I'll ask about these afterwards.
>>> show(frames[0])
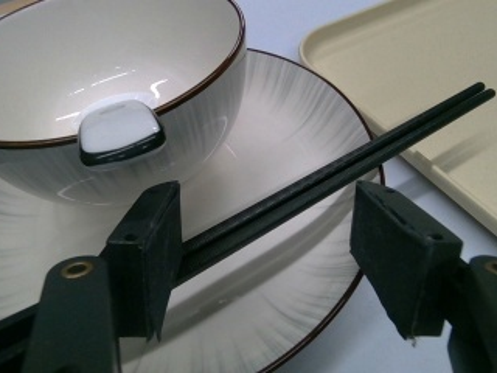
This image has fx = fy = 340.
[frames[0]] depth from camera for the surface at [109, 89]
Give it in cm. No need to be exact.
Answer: 17 centimeters
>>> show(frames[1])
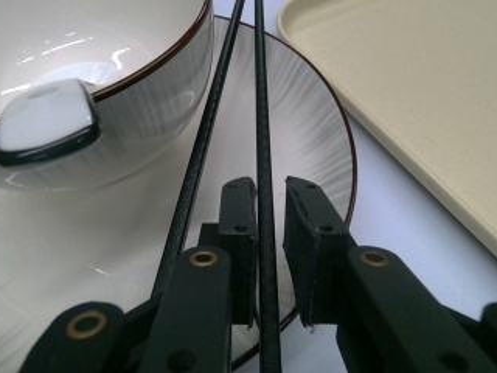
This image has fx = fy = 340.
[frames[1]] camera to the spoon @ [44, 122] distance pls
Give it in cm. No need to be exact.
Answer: 6 centimeters
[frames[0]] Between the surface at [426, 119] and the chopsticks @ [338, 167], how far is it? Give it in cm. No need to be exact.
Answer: 6 centimeters
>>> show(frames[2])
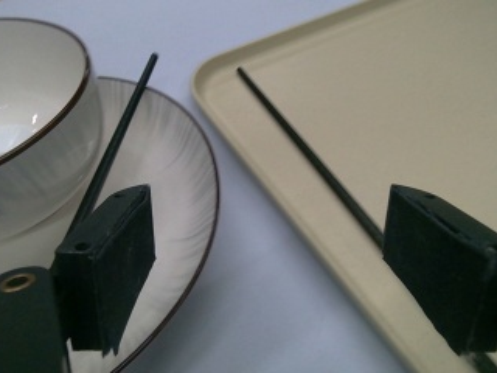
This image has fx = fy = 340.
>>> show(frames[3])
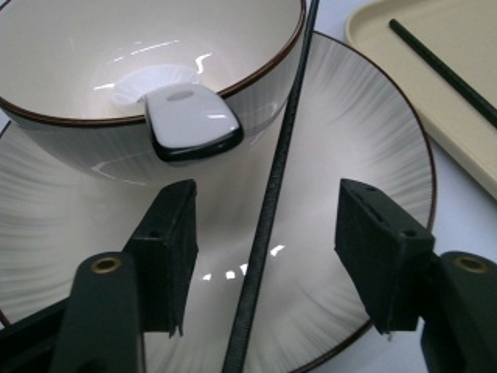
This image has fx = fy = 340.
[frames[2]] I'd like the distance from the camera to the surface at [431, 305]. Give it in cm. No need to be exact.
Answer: 8 centimeters
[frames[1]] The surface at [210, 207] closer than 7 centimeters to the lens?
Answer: no
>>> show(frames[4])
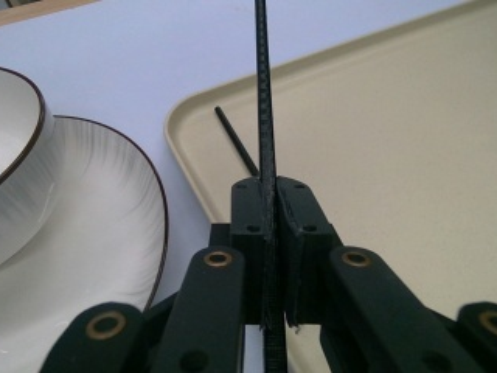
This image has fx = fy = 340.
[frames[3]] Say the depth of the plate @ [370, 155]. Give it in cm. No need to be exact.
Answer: 15 centimeters
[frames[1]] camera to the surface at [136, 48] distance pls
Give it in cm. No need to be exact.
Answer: 16 centimeters
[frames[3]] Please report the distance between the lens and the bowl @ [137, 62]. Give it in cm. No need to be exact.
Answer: 17 centimeters
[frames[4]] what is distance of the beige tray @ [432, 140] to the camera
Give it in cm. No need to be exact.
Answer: 23 centimeters
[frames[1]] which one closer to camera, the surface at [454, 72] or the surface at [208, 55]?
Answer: the surface at [208, 55]
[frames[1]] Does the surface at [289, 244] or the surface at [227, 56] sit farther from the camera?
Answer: the surface at [227, 56]
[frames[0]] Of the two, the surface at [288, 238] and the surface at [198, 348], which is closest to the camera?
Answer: the surface at [198, 348]
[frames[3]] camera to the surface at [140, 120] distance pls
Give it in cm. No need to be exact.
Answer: 9 centimeters
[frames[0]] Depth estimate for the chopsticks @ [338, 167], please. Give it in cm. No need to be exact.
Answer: 11 centimeters
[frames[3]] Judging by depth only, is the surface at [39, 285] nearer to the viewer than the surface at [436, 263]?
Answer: no
